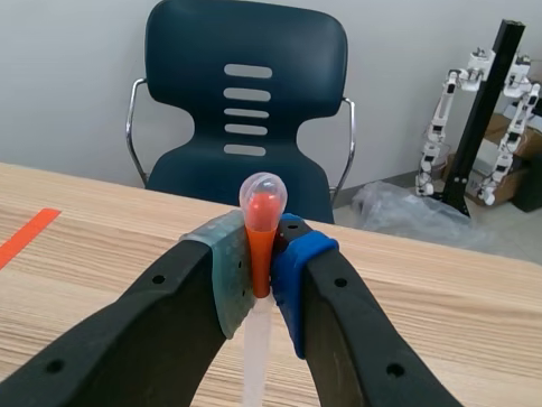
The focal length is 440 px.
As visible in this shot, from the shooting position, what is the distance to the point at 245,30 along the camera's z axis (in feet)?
3.155

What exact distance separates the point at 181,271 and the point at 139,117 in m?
1.161

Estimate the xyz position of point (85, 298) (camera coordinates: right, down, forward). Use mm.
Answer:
(-153, 79, 372)

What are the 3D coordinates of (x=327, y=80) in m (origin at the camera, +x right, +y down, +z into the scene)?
(0.125, -0.270, 0.967)

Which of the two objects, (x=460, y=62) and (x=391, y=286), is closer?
(x=391, y=286)

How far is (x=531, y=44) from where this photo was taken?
1658mm

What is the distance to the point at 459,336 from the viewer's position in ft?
1.174

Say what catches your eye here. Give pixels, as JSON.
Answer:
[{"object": "clear plastic dropper", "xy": [255, 347]}]

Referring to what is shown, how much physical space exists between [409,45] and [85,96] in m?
0.984

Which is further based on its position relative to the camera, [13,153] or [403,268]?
[13,153]

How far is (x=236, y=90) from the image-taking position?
1.056 m

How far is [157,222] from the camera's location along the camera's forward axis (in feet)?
1.503

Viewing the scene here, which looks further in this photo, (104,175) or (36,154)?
(104,175)

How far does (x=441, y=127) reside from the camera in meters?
1.539

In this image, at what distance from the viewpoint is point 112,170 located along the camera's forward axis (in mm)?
1248

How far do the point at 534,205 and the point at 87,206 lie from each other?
1.841 metres

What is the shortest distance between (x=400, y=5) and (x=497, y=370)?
1243mm

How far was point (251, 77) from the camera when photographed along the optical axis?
1.025m
